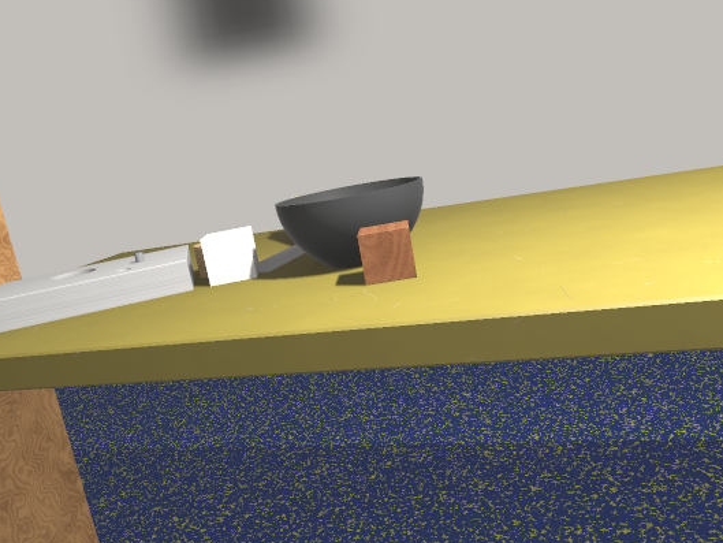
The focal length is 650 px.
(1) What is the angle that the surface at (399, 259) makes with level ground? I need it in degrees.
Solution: 90
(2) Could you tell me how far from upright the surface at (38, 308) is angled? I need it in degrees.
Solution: 0
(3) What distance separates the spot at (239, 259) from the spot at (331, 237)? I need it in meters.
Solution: 0.116
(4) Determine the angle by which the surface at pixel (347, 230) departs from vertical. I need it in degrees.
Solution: 24
